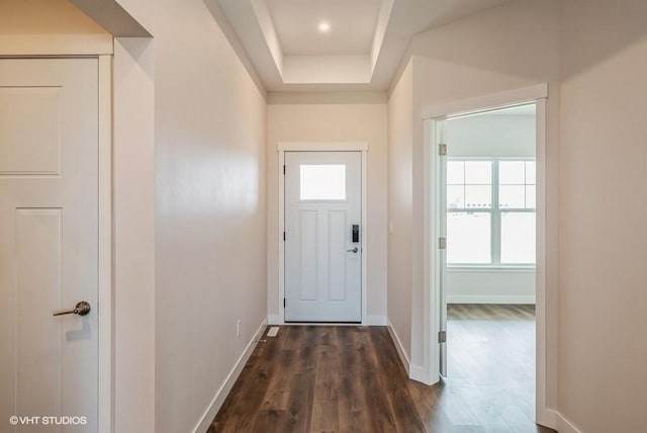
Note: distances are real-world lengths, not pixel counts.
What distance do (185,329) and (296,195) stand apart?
2466mm

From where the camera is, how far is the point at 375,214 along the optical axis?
4.05 metres

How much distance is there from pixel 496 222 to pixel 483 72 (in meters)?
3.28

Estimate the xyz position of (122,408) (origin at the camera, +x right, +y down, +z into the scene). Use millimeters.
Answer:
(-878, 838, 1447)

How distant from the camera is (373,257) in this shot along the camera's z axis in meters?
4.05

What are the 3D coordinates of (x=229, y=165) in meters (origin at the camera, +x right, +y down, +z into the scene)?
(-0.73, -0.40, 2.59)

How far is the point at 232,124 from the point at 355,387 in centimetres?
229

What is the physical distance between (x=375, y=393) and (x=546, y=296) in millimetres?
1385

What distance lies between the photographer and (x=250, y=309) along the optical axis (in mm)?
3209

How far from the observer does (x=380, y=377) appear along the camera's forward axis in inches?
108

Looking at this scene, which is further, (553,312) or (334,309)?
(334,309)

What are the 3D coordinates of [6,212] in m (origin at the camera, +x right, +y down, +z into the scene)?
(-1.43, -0.02, 1.49)

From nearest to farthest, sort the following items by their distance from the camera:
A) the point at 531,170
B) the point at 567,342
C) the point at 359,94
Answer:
1. the point at 567,342
2. the point at 359,94
3. the point at 531,170

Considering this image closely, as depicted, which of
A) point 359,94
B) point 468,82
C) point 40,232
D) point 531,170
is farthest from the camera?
point 531,170

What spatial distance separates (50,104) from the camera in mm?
1497

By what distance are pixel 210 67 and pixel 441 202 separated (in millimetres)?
1963

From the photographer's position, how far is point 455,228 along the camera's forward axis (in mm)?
5121

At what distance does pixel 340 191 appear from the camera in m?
4.06

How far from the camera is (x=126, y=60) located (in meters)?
1.43

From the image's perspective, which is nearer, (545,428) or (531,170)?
(545,428)

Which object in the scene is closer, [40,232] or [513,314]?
[40,232]

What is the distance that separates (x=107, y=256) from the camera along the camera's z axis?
147cm

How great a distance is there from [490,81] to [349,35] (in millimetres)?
1612
